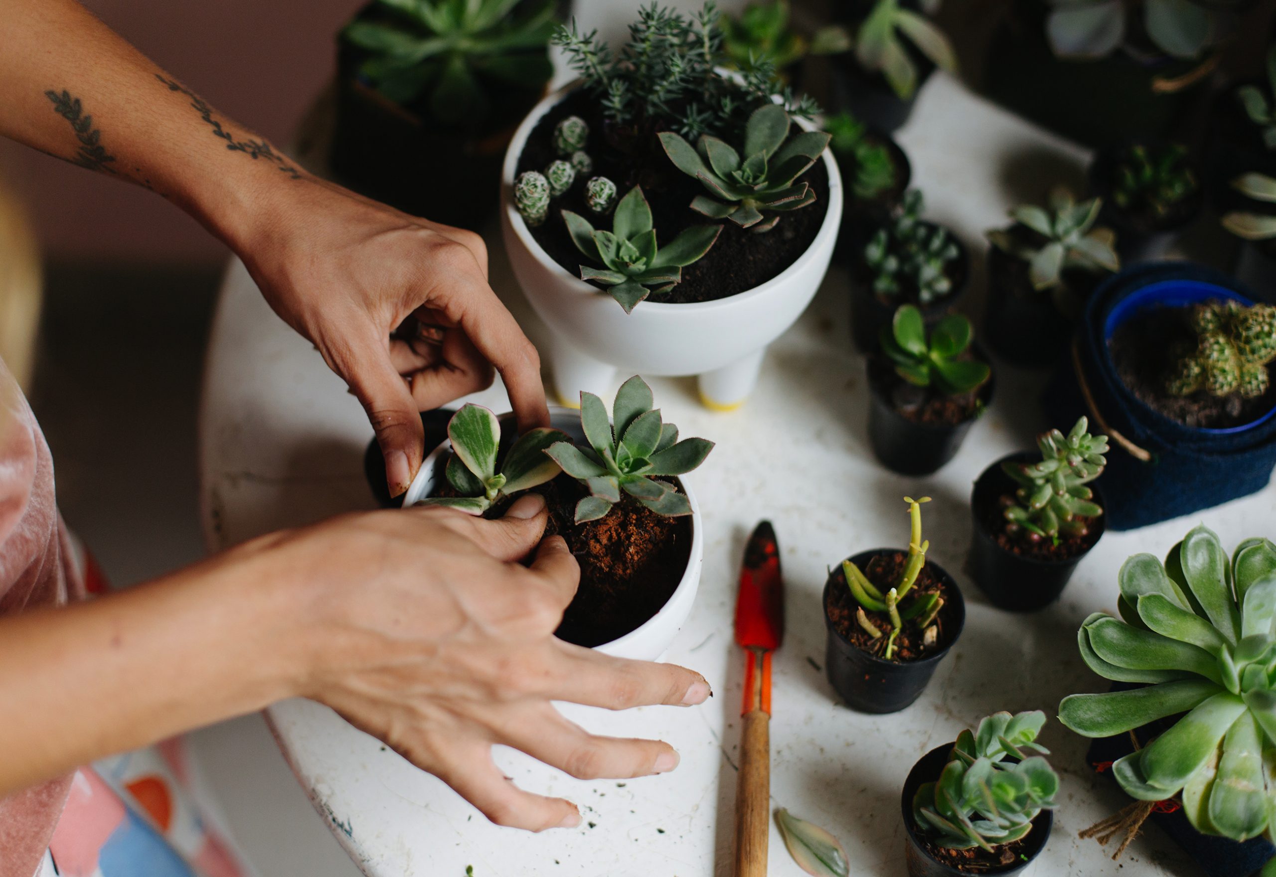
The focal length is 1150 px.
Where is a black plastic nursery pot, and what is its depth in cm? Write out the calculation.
Pixel: (876, 670)
Edges: (850, 706), (937, 563)
Apparent size = √((937 − 850)² + (706 − 563)²) = 167 px
True size ≈ 7.0 cm
Distance from the camera = focal length × true size ÷ apparent size = 1150 × 7.0 ÷ 167 = 48.2 cm
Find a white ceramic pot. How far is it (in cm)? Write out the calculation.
Pixel: (656, 323)
Edges: (523, 289), (789, 325)
Apparent size = √((789 − 523)² + (325 − 289)²) = 268 px
True size ≈ 11.6 cm
Distance from the camera = focal length × true size ÷ apparent size = 1150 × 11.6 ÷ 268 = 49.8 cm
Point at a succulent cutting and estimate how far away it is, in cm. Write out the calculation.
Pixel: (750, 168)
Edges: (679, 170), (814, 162)
Apparent size = √((814 − 679)² + (170 − 162)²) = 135 px
True size ≈ 5.8 cm
Distance from the camera = focal length × true size ÷ apparent size = 1150 × 5.8 ÷ 135 = 49.4 cm
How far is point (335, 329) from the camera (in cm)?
47.1
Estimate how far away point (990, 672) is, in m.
0.520
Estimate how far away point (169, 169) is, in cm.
49.9
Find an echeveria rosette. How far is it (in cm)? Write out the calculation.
Pixel: (628, 454)
Edges: (550, 446), (689, 471)
Apparent size = √((689 − 550)² + (471 − 446)²) = 141 px
True size ≈ 5.5 cm
Distance from the camera = focal length × true size ÷ apparent size = 1150 × 5.5 ÷ 141 = 44.9 cm
